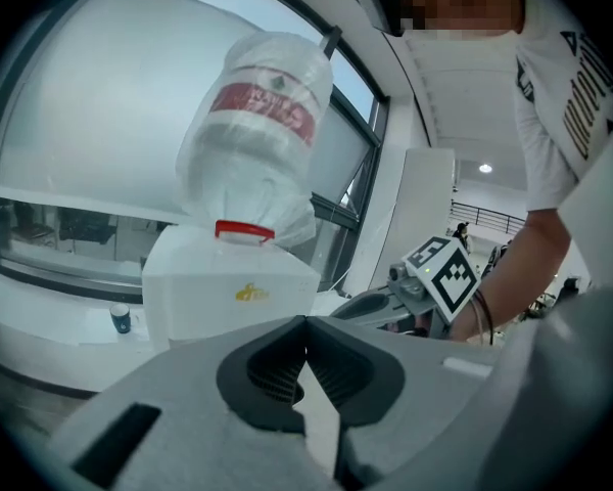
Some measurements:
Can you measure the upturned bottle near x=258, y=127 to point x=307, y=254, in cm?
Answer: approximately 124.3 cm
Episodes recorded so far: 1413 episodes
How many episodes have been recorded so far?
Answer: 1413 episodes
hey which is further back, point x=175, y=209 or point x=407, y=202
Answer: point x=407, y=202
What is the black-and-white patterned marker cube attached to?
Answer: A hand-held gripper device
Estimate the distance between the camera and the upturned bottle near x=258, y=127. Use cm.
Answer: approximately 19.3 cm
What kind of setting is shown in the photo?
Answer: It is an indoor room with large windows and white walls.
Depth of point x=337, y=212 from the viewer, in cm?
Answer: approximately 116.7 cm
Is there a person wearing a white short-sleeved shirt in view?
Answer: Yes, a person in a white short-sleeved shirt is on the right.
